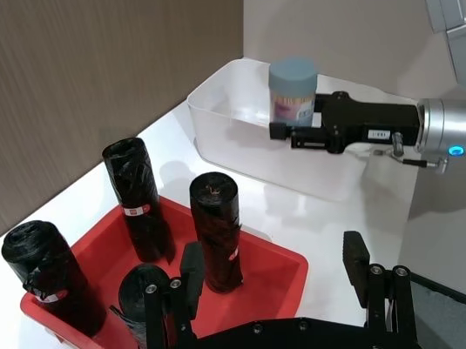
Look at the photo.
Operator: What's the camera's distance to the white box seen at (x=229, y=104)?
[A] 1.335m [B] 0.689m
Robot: [B]
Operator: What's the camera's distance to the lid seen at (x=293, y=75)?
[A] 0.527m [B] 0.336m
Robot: [B]
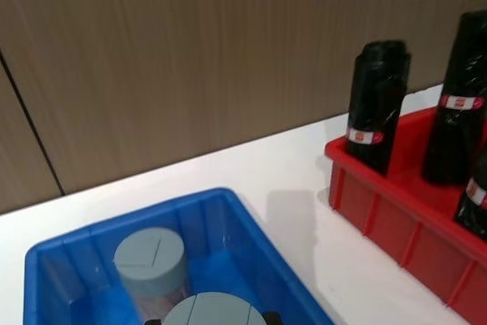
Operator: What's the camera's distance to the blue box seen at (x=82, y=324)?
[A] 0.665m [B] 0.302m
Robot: [B]
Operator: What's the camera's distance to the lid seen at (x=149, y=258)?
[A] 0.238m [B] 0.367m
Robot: [A]
